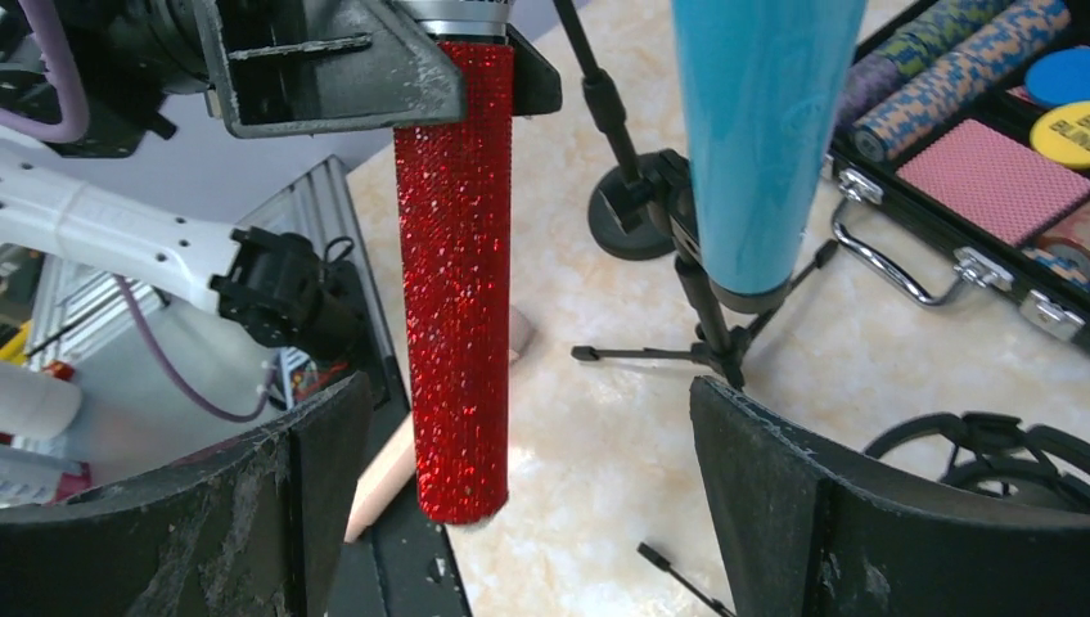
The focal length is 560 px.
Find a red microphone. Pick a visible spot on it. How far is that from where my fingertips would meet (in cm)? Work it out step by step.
Where the fingertips would meet: at (530, 389), depth ≈ 14.9 cm
Red microphone: at (451, 157), depth ≈ 17.1 cm
Forward = object depth − fingertip depth = 17.1 − 14.9 = 2.2 cm
Right of the fingertips ≈ -2.5 cm
Down from the fingertips ≈ -6.8 cm
Distance = √(forward² + right² + down²) = √(2.2² + (-2.5)² + (-6.8)²) = 7.6 cm
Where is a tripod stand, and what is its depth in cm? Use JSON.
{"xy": [645, 192], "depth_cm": 22.5}
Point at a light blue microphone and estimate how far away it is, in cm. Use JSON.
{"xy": [766, 50], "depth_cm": 9.4}
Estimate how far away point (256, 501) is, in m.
0.09
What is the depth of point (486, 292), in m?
0.19
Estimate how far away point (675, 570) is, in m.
0.36
